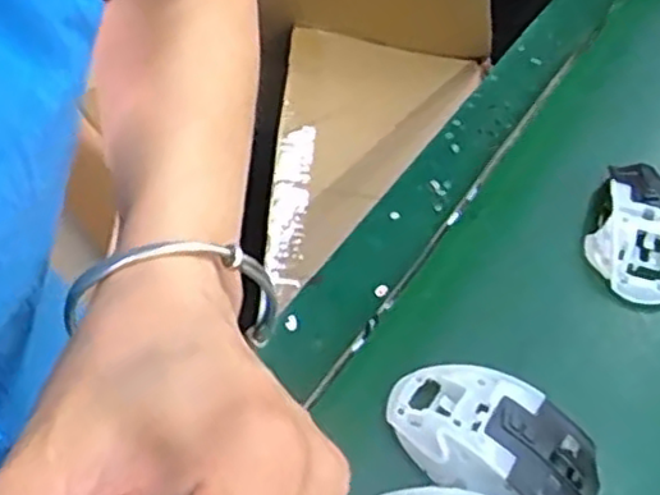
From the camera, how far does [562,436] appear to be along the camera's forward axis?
1.473ft

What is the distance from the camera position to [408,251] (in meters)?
0.565

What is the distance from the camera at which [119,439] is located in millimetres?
189

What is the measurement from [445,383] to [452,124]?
24.0 centimetres

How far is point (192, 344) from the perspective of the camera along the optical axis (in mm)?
200

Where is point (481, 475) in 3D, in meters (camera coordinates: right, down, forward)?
(0.078, 0.113, 0.432)

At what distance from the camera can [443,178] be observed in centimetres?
60.0

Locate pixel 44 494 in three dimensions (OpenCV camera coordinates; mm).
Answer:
(-59, 50, 180)

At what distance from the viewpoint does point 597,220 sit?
0.569m

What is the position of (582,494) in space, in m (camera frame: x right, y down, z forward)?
(0.132, 0.126, 0.444)

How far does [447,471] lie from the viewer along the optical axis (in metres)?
0.441

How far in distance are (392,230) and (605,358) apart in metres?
0.162

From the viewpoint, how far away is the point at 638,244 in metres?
0.535

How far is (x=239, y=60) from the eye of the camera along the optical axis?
30.8 cm
